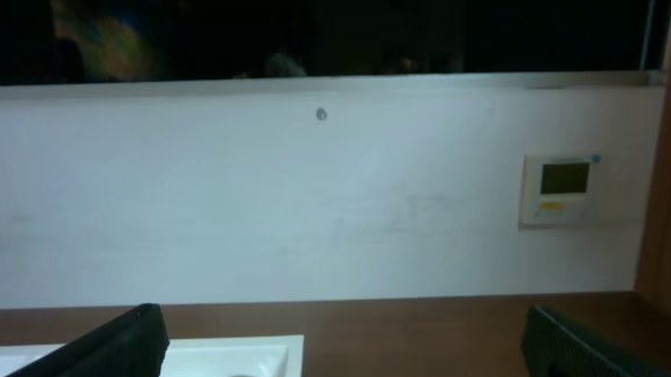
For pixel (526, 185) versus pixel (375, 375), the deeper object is pixel (526, 185).
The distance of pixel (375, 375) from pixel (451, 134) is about 38.6cm.
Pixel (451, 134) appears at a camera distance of 61.9cm.
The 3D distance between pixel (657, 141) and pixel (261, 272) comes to 72.1cm.
